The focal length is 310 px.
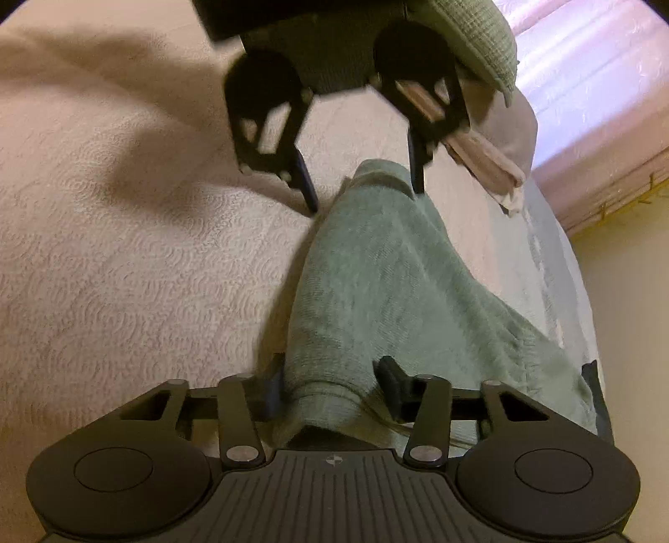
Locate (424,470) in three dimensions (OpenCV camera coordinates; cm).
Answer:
(1.9, 3.7, 5.4)

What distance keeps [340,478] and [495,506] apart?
30 mm

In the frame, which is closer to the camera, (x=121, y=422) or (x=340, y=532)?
(x=340, y=532)

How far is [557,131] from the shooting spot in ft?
3.821

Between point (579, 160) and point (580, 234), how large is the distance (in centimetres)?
58.0

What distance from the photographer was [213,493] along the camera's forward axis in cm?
4.6

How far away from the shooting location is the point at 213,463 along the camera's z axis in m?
0.055

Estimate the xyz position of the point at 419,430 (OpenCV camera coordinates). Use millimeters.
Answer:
(21, 33, 66)

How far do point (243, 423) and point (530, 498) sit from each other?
0.066 meters

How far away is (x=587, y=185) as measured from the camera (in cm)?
129.1

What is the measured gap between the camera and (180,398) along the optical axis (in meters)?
0.077

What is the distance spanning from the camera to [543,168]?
136.8 cm

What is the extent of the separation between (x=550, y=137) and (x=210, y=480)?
1.883 metres

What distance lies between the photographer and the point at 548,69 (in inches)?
36.58

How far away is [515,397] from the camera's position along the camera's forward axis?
0.075 meters

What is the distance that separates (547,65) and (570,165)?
59.8 cm

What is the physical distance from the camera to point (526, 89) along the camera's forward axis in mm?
1077

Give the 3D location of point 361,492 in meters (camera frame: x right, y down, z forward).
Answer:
(0.006, 0.036, 0.047)

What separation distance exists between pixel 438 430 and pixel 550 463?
0.094ft
